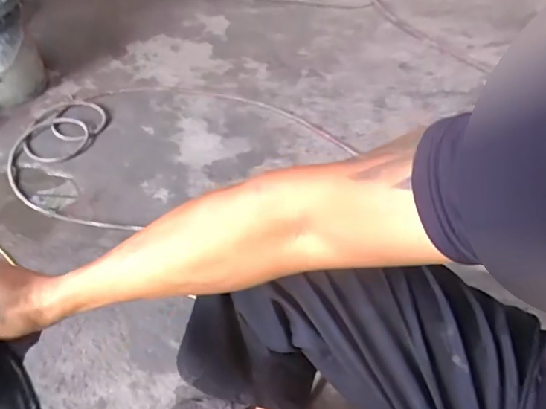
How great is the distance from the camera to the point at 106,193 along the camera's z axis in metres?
1.17

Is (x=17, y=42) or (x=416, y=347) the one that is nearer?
(x=416, y=347)

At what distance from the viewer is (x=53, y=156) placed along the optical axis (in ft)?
4.28

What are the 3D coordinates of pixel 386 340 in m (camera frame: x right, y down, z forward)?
(0.106, 0.130, 0.445)

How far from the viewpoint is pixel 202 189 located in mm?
1263

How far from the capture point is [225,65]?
5.317 feet

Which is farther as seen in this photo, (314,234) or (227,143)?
(227,143)

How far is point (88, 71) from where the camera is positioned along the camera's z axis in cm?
163.7

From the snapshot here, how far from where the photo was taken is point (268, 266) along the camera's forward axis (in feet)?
1.21

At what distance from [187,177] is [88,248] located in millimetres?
331

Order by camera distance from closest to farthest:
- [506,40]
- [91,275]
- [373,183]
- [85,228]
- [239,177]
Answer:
[373,183] < [91,275] < [85,228] < [239,177] < [506,40]

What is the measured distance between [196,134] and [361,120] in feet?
1.69

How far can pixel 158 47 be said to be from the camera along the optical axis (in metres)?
1.65

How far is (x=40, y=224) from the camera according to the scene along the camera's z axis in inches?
44.86

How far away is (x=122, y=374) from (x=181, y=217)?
60.2 cm

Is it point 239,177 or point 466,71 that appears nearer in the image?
point 239,177

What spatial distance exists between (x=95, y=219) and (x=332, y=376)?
85.6cm

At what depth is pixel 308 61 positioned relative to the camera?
5.348 feet

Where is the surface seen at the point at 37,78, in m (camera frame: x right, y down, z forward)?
(-0.784, -0.419, 1.471)

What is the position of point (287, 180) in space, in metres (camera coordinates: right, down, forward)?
(0.010, -0.018, 0.351)

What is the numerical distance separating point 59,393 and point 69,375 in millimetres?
38

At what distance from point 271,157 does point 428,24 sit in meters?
0.86

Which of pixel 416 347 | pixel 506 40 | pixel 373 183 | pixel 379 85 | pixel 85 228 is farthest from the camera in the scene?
pixel 506 40
